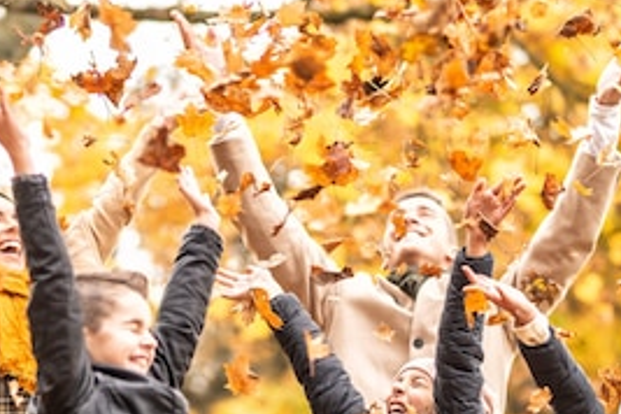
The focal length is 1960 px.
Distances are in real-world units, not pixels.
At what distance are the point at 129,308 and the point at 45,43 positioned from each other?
1750 mm

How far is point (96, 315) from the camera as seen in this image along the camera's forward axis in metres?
5.05

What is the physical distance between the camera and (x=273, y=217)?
5.91 metres

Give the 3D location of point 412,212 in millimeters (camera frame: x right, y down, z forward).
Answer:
(307, 18, 5881)

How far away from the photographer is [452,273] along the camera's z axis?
499 cm

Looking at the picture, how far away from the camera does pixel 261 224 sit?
5.90 m

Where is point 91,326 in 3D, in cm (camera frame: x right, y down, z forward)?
(-56, 31, 504)

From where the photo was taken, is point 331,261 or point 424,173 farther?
point 424,173

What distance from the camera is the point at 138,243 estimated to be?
13.6 metres

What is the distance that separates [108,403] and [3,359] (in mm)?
640

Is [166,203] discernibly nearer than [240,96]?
No

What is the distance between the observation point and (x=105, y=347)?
502 centimetres

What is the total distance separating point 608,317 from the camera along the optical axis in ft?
39.3

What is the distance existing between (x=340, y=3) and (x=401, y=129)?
3837 millimetres

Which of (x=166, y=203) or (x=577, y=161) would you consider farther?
(x=166, y=203)

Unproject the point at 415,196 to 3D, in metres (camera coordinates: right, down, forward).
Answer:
(0.32, -0.03, 5.94)

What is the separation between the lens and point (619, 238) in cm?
1208

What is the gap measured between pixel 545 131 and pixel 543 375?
4411 millimetres

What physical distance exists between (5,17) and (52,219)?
3657 millimetres

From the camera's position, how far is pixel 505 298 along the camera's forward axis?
200 inches

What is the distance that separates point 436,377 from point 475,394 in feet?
0.37
